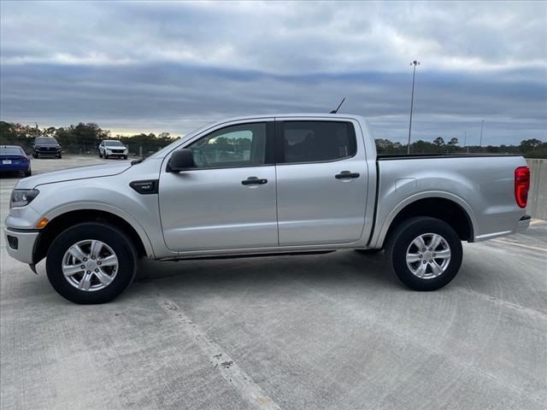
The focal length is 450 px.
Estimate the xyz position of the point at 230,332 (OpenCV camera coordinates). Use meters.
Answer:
(-0.36, 1.08, 3.78)

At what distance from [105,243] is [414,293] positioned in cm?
320

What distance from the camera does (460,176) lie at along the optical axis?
474 cm

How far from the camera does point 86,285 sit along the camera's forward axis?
173 inches

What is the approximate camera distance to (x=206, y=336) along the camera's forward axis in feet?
12.2

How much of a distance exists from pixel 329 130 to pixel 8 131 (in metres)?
58.8

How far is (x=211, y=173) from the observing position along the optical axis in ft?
14.7

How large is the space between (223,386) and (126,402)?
2.00ft

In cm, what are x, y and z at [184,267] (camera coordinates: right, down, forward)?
(-114, 80, 573)

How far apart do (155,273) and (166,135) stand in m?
27.9

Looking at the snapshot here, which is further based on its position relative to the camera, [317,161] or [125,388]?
[317,161]

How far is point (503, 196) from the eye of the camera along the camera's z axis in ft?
15.8

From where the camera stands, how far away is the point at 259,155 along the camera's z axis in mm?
4668

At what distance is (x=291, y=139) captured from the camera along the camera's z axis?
186 inches

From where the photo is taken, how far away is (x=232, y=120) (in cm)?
471

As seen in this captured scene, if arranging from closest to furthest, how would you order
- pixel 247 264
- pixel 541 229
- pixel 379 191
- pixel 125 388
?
pixel 125 388 < pixel 379 191 < pixel 247 264 < pixel 541 229

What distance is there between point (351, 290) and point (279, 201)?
1.26 m

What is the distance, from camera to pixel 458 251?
15.4 ft

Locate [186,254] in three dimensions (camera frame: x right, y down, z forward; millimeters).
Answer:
(-894, 515, 4617)

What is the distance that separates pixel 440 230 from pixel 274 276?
1.94 meters

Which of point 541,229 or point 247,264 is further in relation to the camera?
point 541,229

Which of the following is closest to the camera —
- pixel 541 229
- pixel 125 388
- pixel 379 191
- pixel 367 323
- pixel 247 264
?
pixel 125 388
